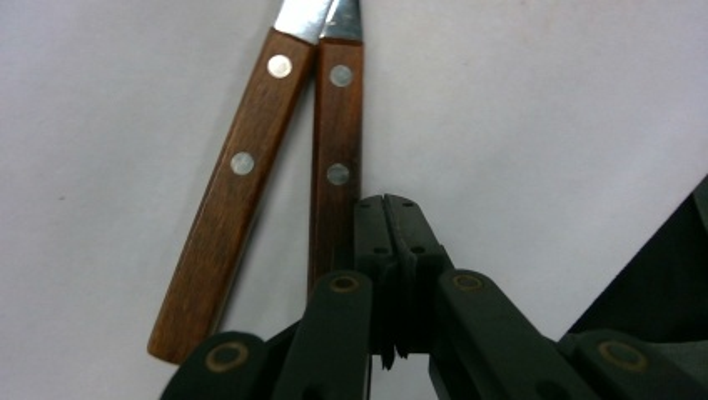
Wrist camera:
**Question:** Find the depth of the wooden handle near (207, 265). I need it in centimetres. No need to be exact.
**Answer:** 10 centimetres.

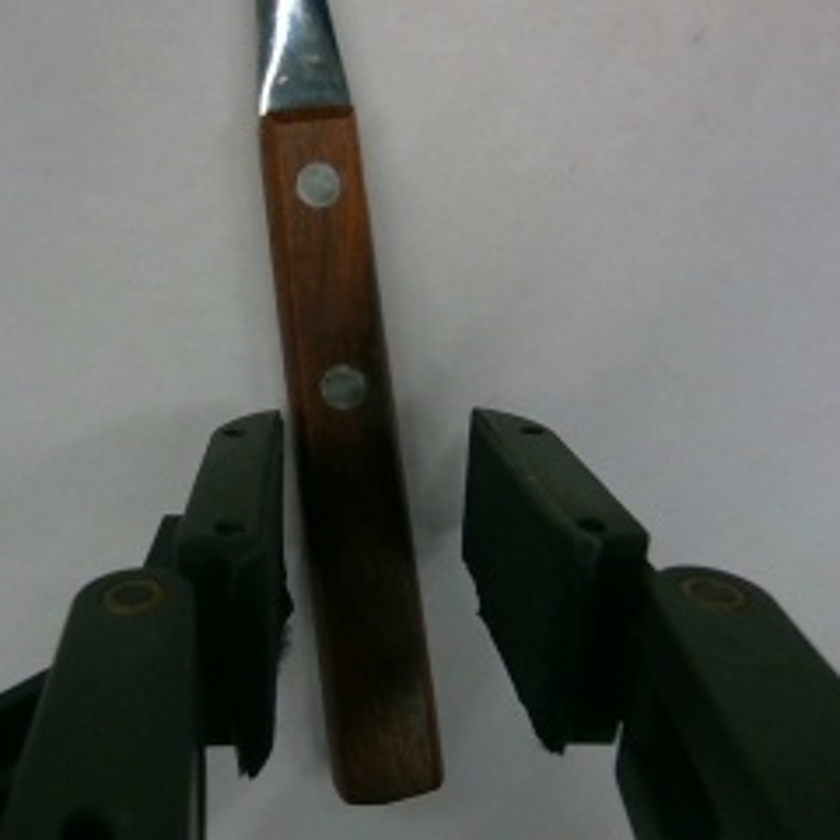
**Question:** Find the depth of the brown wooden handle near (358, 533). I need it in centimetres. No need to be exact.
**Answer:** 10 centimetres.

